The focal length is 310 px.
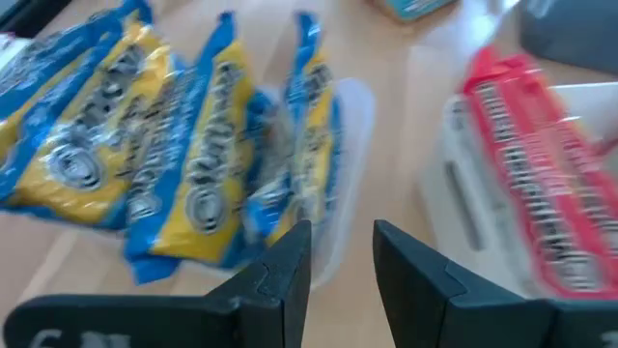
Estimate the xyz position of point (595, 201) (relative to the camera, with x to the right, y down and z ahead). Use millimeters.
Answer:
(119, 10, 130)

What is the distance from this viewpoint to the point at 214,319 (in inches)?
1.38

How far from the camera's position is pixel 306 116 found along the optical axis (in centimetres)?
16.6

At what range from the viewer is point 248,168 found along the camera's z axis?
0.176 m

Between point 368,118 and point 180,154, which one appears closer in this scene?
point 180,154

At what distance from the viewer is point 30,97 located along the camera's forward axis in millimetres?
150

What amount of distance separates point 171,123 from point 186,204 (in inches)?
1.61

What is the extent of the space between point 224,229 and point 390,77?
0.247 meters

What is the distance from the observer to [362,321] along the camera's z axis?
20.7cm

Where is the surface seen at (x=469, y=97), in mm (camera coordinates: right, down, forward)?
(85, -43, 167)

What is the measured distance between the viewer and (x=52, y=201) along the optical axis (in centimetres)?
12.9

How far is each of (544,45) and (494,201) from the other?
0.294 meters

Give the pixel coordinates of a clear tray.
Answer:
(340,184)

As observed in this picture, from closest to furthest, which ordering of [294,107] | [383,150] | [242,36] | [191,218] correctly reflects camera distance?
[191,218]
[294,107]
[383,150]
[242,36]

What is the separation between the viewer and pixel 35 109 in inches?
5.58

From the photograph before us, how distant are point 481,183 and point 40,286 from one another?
0.281 meters

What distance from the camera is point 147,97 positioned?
0.583 feet

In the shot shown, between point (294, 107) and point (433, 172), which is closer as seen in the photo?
point (294, 107)
